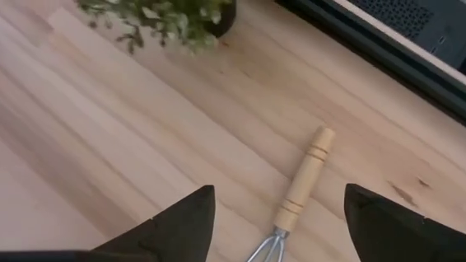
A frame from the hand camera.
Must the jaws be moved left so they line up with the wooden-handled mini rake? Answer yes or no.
no
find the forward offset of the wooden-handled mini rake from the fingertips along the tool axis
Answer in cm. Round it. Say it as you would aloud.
twelve centimetres
